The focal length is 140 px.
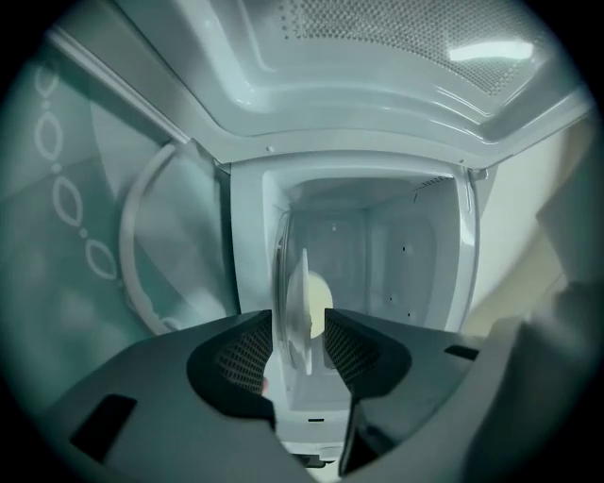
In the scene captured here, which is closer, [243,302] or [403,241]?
[243,302]

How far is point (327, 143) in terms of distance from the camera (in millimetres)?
80

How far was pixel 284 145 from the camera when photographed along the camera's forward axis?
0.079 metres

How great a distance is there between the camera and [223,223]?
11.5cm

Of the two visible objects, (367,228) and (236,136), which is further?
(367,228)

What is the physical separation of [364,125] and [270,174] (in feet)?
0.243

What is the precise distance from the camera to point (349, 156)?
9.2 centimetres

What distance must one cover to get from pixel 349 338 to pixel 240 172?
0.136m

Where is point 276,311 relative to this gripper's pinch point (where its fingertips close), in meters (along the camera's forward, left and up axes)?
(0.012, 0.031, -0.011)

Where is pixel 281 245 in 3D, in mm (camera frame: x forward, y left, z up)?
(136, 20, -4)

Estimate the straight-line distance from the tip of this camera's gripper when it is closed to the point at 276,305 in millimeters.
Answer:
33

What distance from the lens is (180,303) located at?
0.220ft

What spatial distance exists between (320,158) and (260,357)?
146 mm

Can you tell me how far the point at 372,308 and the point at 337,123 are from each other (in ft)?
1.301

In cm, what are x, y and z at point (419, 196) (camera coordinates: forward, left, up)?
(14.7, -14.9, 5.7)

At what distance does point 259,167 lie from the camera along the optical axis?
99mm

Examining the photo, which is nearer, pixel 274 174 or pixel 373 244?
pixel 274 174

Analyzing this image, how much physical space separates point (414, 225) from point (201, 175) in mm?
253

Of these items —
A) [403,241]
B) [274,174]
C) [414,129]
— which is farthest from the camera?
[403,241]

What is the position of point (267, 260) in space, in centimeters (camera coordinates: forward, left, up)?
(10.9, 2.7, -1.5)

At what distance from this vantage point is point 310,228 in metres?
0.344

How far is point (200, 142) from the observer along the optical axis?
63mm

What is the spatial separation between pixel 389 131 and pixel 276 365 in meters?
0.214

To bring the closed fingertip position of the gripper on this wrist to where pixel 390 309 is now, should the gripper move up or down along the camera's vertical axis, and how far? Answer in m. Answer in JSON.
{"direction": "down", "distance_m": 0.091}

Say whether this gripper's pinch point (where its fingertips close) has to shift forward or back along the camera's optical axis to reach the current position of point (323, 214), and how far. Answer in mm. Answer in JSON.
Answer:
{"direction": "forward", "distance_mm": 231}

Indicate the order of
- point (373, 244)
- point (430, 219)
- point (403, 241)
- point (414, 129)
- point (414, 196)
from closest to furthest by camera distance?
point (414, 129)
point (430, 219)
point (414, 196)
point (403, 241)
point (373, 244)

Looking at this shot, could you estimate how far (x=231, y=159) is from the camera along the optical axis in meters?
0.085
